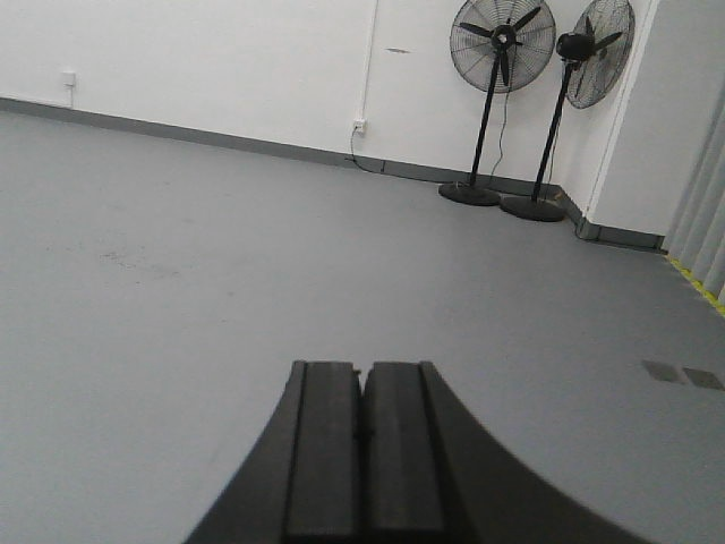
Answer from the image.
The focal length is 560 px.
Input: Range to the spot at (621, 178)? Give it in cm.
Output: 290.0
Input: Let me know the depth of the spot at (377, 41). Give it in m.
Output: 3.417
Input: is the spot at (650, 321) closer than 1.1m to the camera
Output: Nope.
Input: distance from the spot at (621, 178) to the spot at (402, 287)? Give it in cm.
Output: 145.2
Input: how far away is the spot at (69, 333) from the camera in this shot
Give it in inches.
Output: 67.0
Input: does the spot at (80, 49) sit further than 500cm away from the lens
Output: Nope.
